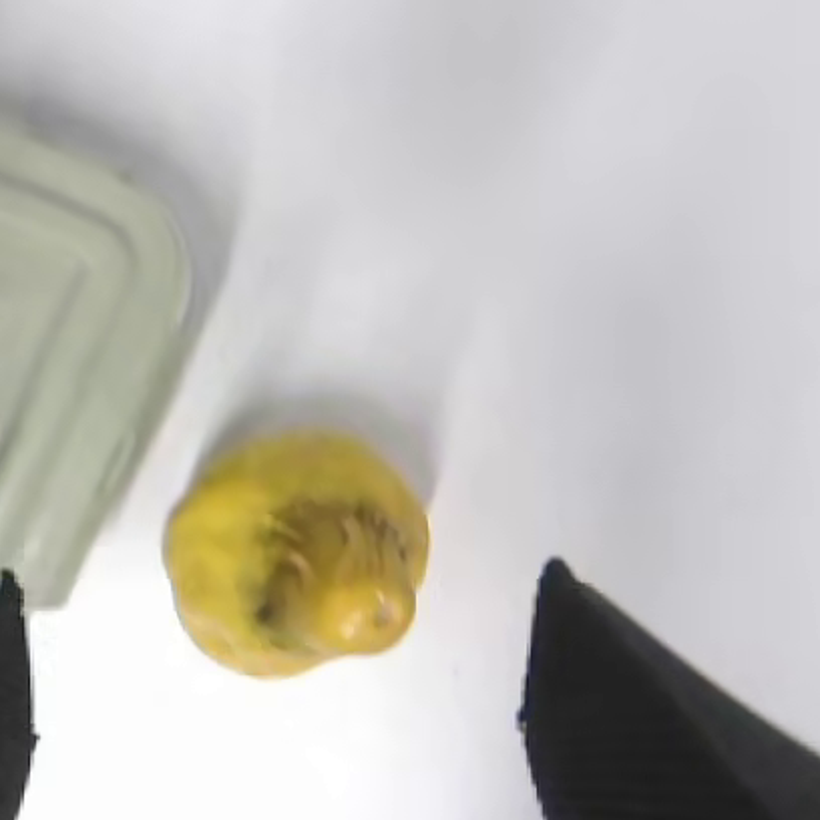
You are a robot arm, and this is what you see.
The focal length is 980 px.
Q: Would you mind estimating how wide the pear at (300,553) is? Reply in plain English.
A: A grasp on the pear at (300,553) requires a jaw opening of about 7.7 centimetres.
Q: So how far away from us is the pear at (300,553) in this picture? Reply in plain English.
A: The pear at (300,553) sits 25.9 centimetres from the camera.
